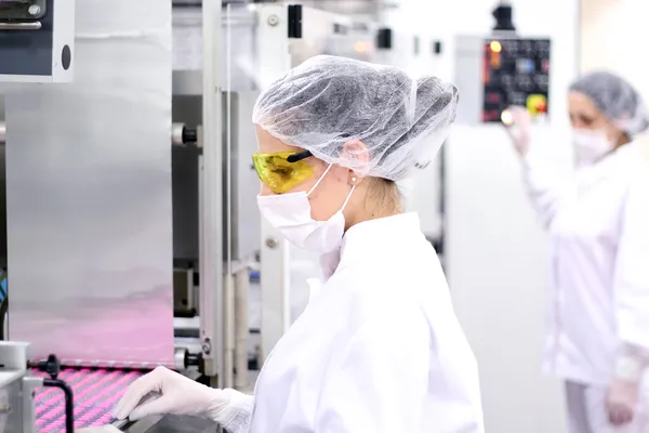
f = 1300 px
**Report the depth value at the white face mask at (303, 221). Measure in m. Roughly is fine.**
The camera sees the white face mask at (303, 221) at a depth of 1.7 m.

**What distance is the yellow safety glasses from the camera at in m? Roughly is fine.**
As far as I can tell, the yellow safety glasses are 1.7 m from the camera.

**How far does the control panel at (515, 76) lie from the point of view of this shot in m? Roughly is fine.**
Measured from the camera, the control panel at (515, 76) is 3.3 m away.

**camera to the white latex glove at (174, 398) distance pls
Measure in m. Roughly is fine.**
The distance from the camera to the white latex glove at (174, 398) comes out to 1.8 m.

